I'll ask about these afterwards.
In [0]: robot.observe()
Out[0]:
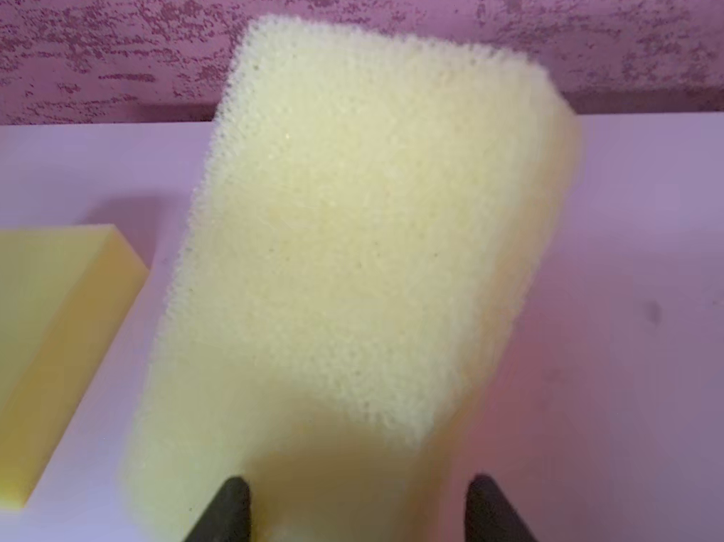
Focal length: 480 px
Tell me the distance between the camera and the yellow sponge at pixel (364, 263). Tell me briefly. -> Looks like 86 mm.
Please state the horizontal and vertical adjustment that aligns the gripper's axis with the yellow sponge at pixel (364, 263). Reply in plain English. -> 4 mm to the right and 44 mm up in the gripper's frame.
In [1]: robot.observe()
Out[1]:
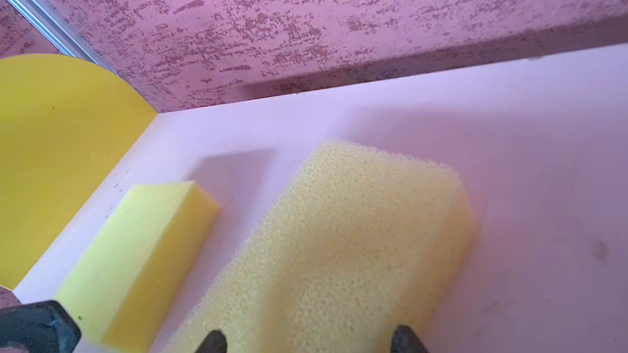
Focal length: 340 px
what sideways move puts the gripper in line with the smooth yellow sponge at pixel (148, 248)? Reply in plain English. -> For the smooth yellow sponge at pixel (148, 248): 79 mm to the left.
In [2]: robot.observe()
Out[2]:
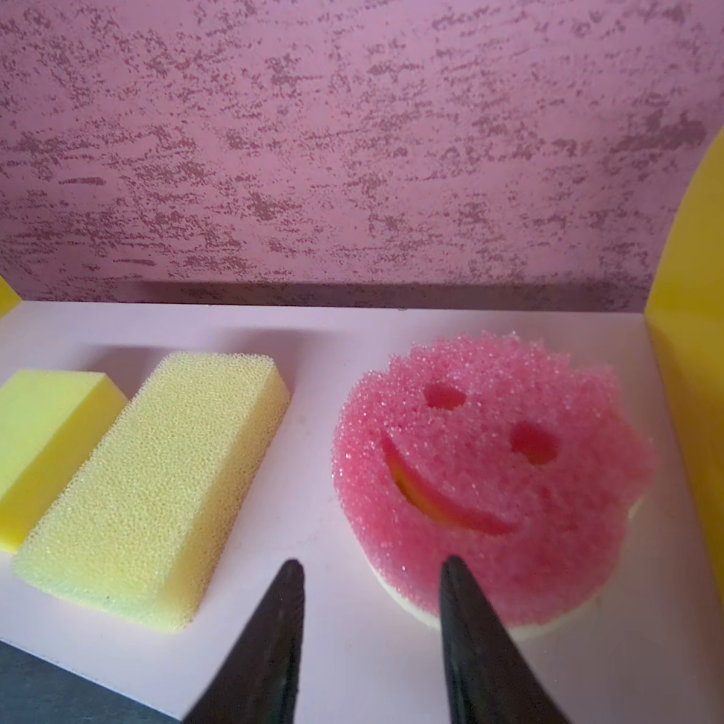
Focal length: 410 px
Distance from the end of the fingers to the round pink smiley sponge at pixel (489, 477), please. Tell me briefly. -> Approximately 54 mm.
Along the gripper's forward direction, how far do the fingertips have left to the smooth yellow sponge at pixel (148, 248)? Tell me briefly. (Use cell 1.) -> Estimated 79 mm.
